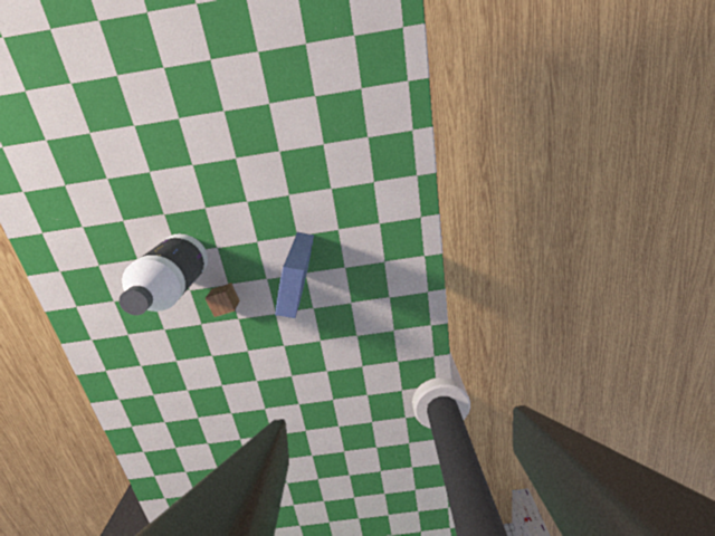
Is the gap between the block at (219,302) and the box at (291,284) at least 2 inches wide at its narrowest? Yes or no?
yes
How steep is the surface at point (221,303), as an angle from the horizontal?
0 deg
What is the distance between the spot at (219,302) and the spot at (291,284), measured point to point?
7 inches
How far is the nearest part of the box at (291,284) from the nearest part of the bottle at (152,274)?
5 inches
